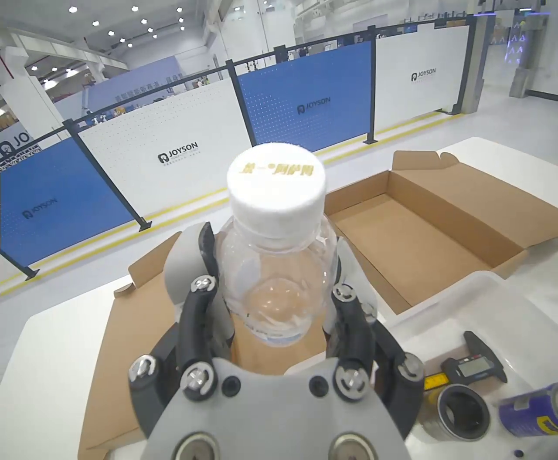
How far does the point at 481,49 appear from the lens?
2.103 metres

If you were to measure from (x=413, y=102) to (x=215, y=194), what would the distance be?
270.5 cm

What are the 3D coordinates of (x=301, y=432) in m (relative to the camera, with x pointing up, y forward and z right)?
(-0.049, 0.050, 0.007)

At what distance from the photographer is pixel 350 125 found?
8.122 ft

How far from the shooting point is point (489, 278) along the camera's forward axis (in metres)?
0.243

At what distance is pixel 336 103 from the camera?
2263 millimetres

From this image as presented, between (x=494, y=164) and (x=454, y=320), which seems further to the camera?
(x=494, y=164)

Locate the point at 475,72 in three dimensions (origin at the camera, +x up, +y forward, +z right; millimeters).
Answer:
(2056, 2278, 2477)

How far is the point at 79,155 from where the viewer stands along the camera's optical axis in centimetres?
179.1

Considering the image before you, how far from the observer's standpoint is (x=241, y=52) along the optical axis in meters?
2.337

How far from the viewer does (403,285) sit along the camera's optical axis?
1.182 feet

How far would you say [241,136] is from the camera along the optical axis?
2175mm

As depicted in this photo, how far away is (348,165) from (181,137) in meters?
1.765

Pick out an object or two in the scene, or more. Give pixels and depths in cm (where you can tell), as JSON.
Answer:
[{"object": "small blue can", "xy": [529, 416]}, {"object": "clear plastic bottle", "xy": [274, 279]}, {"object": "caliper", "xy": [473, 366], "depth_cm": 24.3}]

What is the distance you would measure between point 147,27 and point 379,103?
3.098 m

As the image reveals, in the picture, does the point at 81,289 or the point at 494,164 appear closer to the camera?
the point at 494,164

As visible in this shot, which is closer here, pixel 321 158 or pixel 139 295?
pixel 139 295

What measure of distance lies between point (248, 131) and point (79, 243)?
2.290m
